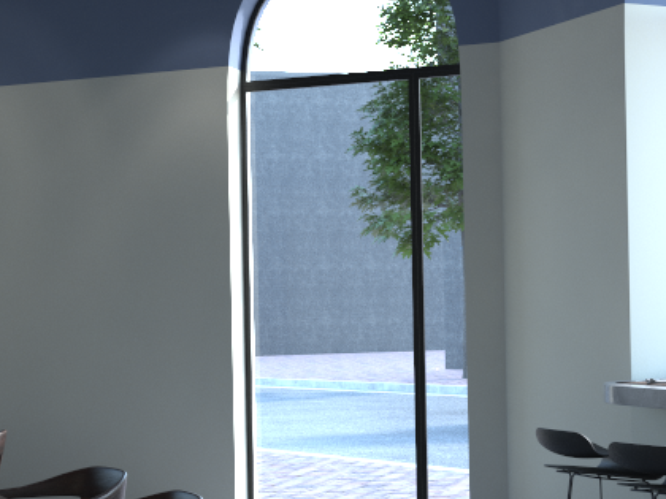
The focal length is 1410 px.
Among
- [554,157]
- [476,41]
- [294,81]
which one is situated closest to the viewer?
[554,157]

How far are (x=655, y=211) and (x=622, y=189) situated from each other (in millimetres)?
188

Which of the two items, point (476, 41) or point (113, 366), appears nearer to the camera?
point (476, 41)

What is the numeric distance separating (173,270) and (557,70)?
7.81 ft

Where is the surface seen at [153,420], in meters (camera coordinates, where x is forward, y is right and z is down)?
(7.82, -1.01, 0.96)

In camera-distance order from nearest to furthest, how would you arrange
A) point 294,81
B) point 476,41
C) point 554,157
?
point 554,157
point 476,41
point 294,81

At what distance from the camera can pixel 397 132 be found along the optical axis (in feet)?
25.1

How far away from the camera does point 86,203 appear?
798cm

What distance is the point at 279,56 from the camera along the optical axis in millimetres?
7874

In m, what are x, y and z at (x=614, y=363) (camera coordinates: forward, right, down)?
(6.47, 1.27, 0.52)

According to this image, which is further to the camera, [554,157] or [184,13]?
[184,13]

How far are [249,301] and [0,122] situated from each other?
6.01ft

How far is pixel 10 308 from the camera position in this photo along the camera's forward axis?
26.6 ft

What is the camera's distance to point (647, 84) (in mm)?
6472

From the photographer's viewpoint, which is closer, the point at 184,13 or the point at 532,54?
the point at 532,54

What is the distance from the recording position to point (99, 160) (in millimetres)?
7967

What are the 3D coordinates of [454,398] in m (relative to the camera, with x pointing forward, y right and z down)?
(7.52, 0.64, 0.79)

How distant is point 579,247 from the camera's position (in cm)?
670

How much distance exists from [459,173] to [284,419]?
1.66 meters

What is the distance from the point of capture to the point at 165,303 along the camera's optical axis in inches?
308

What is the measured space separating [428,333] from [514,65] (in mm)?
1480

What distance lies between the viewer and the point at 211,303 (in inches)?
304

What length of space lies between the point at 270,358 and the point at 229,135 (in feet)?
4.14
